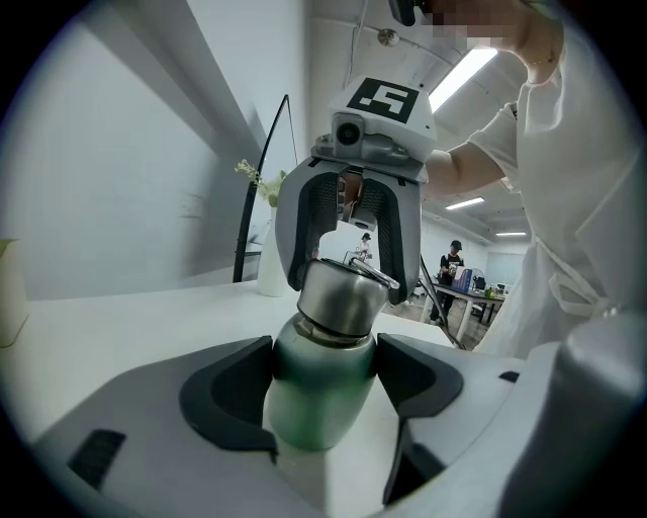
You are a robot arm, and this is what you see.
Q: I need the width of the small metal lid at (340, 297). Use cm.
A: 4.2 cm
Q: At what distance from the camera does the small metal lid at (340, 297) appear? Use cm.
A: 6.9 cm
